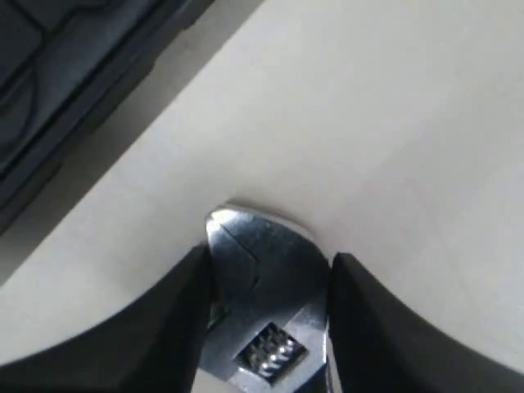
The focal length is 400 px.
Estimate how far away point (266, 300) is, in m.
0.11
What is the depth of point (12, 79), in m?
0.09
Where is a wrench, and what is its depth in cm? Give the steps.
Pixel: (267, 275)
Edge pixels: (213, 297), (326, 303)
Size in pixels = √((326 − 213)² + (303 − 297)²) = 113 px
Actual size ≈ 3.2 cm
Distance from the camera = focal length × actual size ÷ size in pixels = 400 × 3.2 ÷ 113 = 11.3 cm
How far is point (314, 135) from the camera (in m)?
0.11
